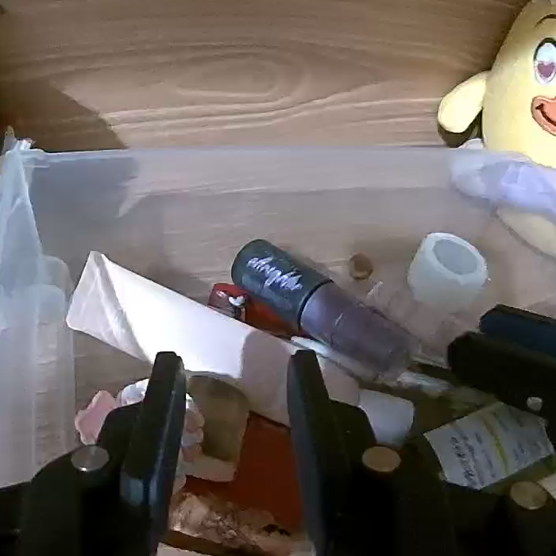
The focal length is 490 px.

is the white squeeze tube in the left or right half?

left

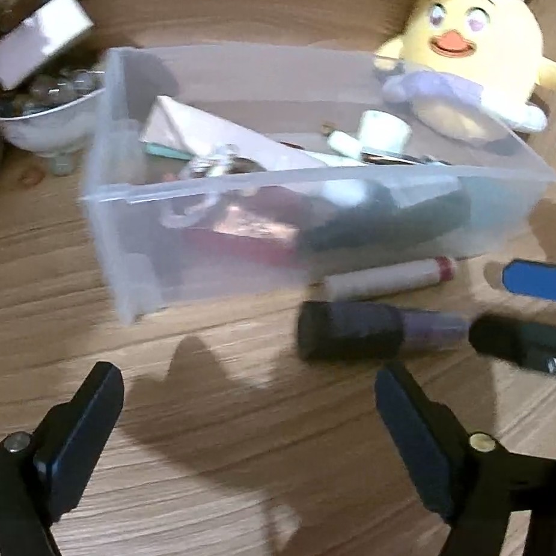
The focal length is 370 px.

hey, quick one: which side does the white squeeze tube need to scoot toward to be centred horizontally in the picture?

left

